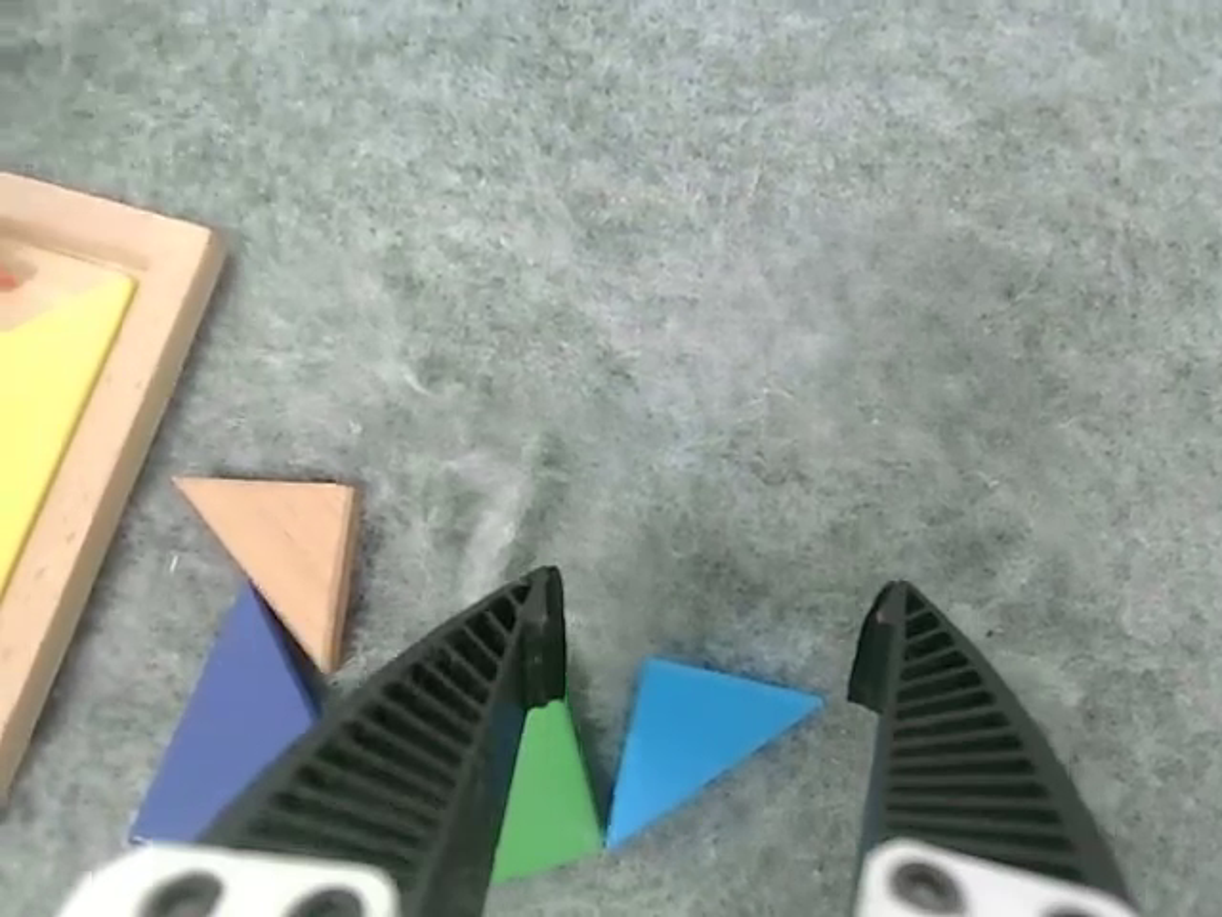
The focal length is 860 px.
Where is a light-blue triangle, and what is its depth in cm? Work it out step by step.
Location: (701, 721)
Endpoints: (641, 667), (717, 777)
Span in pixels = √((717 − 641)² + (777 − 667)²) = 134 px
Physical span ≈ 2.5 cm
Distance = focal length × physical span / span in pixels = 860 × 2.5 / 134 = 16.0 cm
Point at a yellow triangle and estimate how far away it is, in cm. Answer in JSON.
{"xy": [52, 358], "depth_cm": 18.0}
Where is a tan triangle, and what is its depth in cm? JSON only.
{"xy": [287, 530], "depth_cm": 17.4}
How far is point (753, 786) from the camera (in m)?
0.172
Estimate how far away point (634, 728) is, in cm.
16.7
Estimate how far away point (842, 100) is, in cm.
21.1
